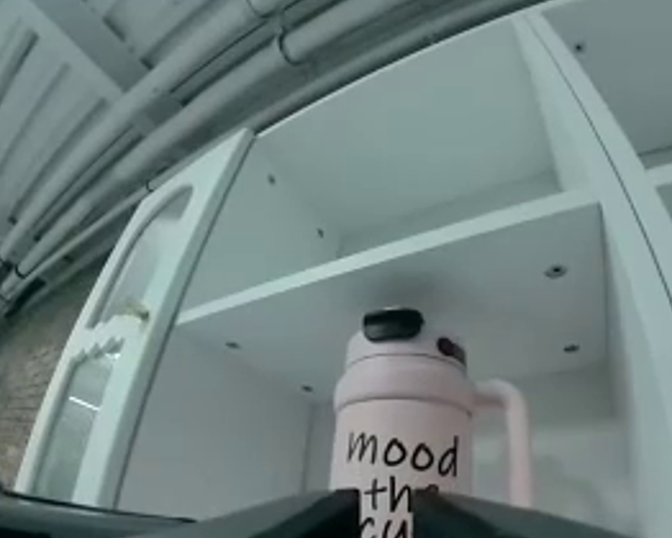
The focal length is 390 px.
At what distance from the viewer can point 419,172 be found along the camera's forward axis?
0.57m

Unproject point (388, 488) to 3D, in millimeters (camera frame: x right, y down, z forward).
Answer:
(26, 115, 184)

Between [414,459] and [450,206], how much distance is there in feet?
1.55

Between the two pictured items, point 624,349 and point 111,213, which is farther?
point 111,213

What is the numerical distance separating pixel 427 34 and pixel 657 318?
1.11m

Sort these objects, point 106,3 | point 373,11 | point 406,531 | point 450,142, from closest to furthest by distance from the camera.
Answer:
point 406,531, point 450,142, point 373,11, point 106,3

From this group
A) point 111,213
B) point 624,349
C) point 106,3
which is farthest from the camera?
point 111,213

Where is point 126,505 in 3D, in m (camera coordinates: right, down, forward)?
(-0.184, 0.195, 0.281)

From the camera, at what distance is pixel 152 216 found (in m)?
0.62

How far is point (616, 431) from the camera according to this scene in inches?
11.33

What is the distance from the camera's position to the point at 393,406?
21.1 cm

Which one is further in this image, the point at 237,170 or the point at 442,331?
the point at 237,170

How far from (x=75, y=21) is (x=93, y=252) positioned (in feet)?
3.79

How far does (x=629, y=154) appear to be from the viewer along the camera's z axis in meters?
0.19

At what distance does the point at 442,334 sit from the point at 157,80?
1306mm

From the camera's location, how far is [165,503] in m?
0.31

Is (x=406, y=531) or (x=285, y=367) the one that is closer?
(x=406, y=531)

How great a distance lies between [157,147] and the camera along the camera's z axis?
1433mm

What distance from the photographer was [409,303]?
29.2 centimetres

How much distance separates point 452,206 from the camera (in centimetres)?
59.1

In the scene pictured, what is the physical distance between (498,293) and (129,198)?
1.74 m

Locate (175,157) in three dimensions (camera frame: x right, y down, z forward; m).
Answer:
(-0.636, -0.443, 1.502)

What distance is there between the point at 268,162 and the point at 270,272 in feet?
0.58
